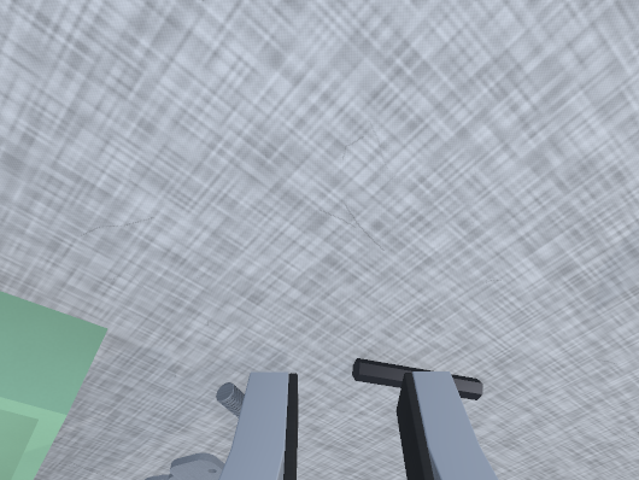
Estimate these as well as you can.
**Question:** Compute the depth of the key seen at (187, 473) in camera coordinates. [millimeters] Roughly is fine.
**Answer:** 201mm

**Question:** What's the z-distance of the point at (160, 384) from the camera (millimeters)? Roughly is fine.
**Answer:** 166mm

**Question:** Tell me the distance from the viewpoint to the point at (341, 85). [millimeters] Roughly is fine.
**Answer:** 101mm

